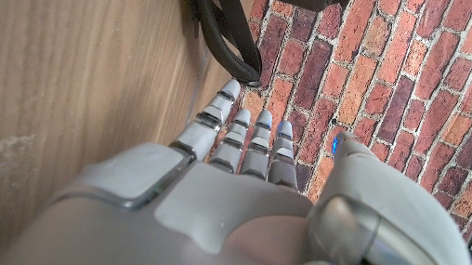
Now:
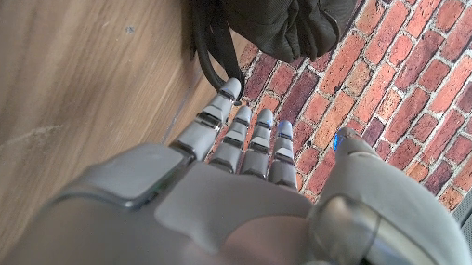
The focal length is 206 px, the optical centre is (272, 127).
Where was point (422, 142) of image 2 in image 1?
[459, 91]
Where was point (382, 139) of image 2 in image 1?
[413, 97]
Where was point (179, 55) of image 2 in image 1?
[181, 30]
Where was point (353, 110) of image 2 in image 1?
[377, 72]
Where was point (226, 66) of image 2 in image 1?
[237, 40]
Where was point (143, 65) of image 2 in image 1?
[138, 40]
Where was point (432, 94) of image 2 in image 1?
[462, 34]
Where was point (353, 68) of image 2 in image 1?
[369, 25]
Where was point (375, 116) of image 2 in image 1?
[402, 74]
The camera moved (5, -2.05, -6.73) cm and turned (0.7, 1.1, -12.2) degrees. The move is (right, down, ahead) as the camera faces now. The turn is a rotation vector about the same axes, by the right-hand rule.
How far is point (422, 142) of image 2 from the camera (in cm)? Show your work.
In image 1: (459, 91)
Lens distortion: small
Corrected for the turn = (459, 91) rotated by (-0.7, -1.1, 12.2) degrees = (455, 133)
Disparity in x = 455 - 422 = 33 px
Pixels from centre = 455 - 272 = 183 px
Depth = (focal length * move right - pixels from centre * move ahead) / disparity = (206 * 5 - 183 * (-6.73)) / 33 = (1030 - (-1231.59)) / 33 = 2261.59 / 33 = 68.5 cm
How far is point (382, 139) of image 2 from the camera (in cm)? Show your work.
In image 1: (413, 97)
Lens distortion: small
Corrected for the turn = (413, 97) rotated by (-0.7, -1.1, 12.2) degrees = (410, 130)
Disparity in x = 410 - 382 = 28 px
Pixels from centre = 410 - 272 = 138 px
Depth = (focal length * move right - pixels from centre * move ahead) / disparity = (206 * 5 - 138 * (-6.73)) / 28 = (1030 - (-928.74)) / 28 = 1958.74 / 28 = 70.0 cm
